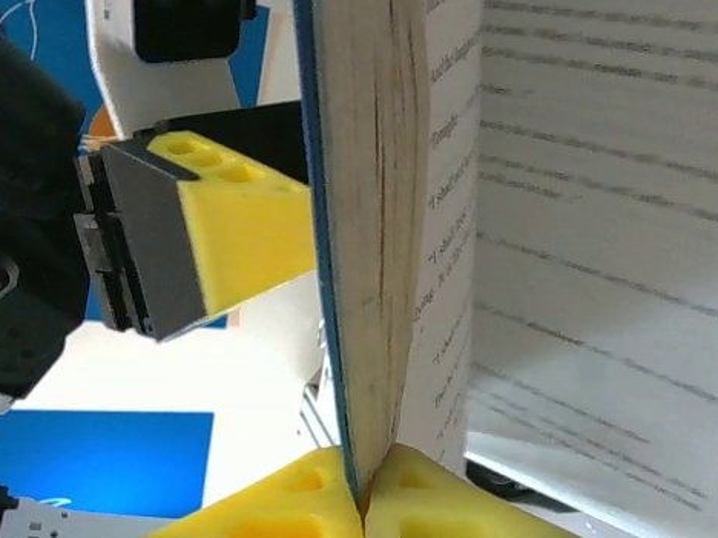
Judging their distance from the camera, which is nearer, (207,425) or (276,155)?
(276,155)

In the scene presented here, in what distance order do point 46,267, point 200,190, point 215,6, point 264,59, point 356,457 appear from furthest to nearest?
point 264,59, point 46,267, point 215,6, point 200,190, point 356,457

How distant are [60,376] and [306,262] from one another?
2.322 ft

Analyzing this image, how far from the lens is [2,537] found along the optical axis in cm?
42.5

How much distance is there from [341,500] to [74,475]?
2.772ft

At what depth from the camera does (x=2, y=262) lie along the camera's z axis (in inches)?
10.19

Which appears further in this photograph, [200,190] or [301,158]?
[301,158]

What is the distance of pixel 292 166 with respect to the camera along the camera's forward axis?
23.0 centimetres

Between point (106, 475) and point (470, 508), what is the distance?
852 millimetres

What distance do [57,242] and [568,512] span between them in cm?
31.7

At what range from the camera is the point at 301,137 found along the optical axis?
0.232 metres

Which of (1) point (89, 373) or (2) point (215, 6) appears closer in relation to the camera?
(2) point (215, 6)

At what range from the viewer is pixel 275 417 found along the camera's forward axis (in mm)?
870

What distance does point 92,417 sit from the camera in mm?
776

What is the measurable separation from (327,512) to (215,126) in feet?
0.521

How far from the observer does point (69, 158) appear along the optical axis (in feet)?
0.800

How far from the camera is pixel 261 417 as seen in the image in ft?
2.826

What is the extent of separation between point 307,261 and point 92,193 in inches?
3.37

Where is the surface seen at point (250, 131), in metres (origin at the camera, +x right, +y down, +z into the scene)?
(-0.038, -0.049, 0.214)

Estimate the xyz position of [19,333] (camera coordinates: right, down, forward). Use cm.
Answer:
(-15.3, 2.9, 27.0)

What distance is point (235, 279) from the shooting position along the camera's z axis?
14.7 cm

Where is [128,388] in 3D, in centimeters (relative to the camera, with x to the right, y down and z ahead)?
(-30.0, 15.6, 78.1)

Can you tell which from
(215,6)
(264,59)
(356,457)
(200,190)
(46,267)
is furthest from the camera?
(264,59)
